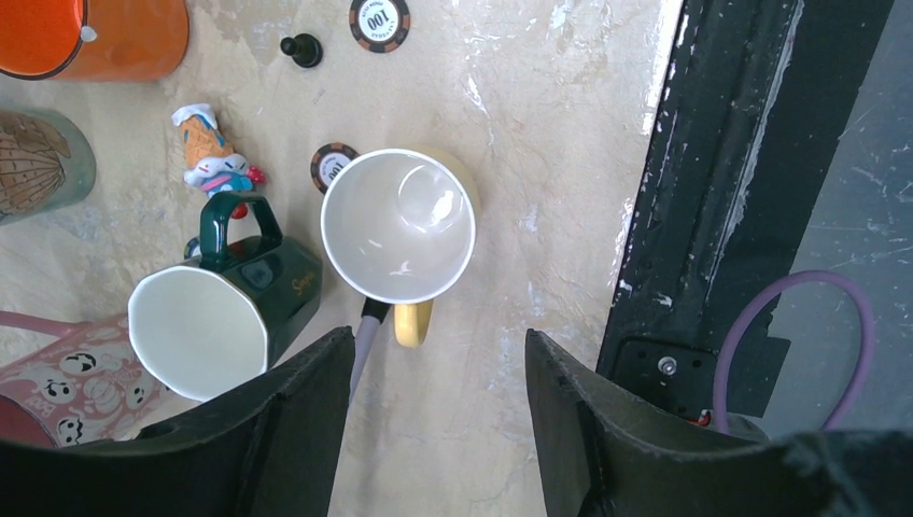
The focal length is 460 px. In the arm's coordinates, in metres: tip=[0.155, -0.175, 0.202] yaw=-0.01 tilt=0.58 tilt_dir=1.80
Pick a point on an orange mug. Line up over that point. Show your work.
Orange mug: pixel (78, 40)
Where the gripper would land: (473, 260)
Error right in the picture ≈ -0.211 m
Error up in the picture ≈ 0.107 m
Picture right, in the arm's axes = (cos(yaw), sin(yaw)) = (cos(-0.01), sin(-0.01)) = (1.000, -0.010)
Picture up, in the arm's axes = (-sin(yaw), cos(yaw)) = (0.010, 1.000)
Move = error right · picture right + error up · picture up = -0.211 · (1.000, -0.010) + 0.107 · (0.010, 1.000) = (-0.210, 0.109) m
Target = tip + move = (0.155, -0.175) + (-0.210, 0.109) = (-0.055, -0.066) m
Distance to move = √((-0.210)² + 0.109²) = 0.237 m
Already lined up (within 0.02 m)? 0.237 ≥ 0.02, so no
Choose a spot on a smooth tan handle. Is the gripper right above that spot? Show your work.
Smooth tan handle: pixel (410, 315)
Where the gripper would land: (473, 260)
Error right in the picture ≈ -0.036 m
Error up in the picture ≈ -0.035 m
Picture right, in the arm's axes = (cos(yaw), sin(yaw)) = (cos(-0.01), sin(-0.01)) = (1.000, -0.010)
Picture up, in the arm's axes = (-sin(yaw), cos(yaw)) = (0.010, 1.000)
Move = error right · picture right + error up · picture up = -0.036 · (1.000, -0.010) + (-0.035) · (0.010, 1.000) = (-0.036, -0.035) m
Target = tip + move = (0.155, -0.175) + (-0.036, -0.035) = (0.119, -0.210) m
Distance to move = √((-0.036)² + (-0.035)²) = 0.050 m
Lined up (within 0.02 m)? 0.050 ≥ 0.02, so no
